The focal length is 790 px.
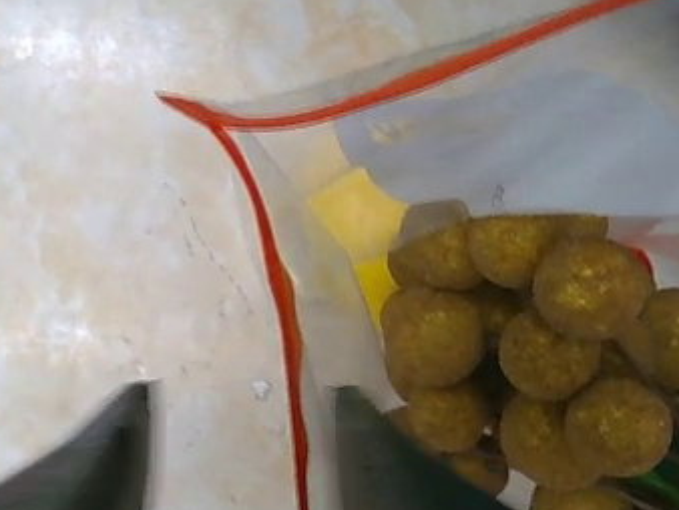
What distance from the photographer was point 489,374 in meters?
0.182

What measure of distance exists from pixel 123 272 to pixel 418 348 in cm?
19.5

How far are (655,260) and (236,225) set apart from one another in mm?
191

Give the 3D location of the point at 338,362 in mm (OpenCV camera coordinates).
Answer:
(-1, 46, 340)

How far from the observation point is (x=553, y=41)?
0.381 m

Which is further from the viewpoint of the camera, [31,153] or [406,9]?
[406,9]

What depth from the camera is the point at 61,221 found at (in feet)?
1.092

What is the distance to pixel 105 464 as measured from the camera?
0.315ft

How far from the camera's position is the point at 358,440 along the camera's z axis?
111mm

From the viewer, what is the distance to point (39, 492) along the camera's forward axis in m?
0.086

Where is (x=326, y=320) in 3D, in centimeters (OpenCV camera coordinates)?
(-0.6, 2.9, 34.3)

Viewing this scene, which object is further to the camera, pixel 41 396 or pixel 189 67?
pixel 189 67

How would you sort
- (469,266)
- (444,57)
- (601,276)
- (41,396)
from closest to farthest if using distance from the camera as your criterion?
(601,276)
(469,266)
(41,396)
(444,57)

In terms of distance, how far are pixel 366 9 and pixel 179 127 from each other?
0.337 ft

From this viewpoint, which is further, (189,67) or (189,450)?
(189,67)

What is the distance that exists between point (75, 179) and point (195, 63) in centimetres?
7.5

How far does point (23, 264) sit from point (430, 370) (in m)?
0.220

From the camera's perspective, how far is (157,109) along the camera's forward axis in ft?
1.139

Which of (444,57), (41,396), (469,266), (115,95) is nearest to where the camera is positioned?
(469,266)

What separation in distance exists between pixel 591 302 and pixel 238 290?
209 mm

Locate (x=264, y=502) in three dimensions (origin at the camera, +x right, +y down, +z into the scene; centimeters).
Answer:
(-3.2, 10.5, 32.7)

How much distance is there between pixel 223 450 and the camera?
32.8 cm

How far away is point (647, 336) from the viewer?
16.7 centimetres
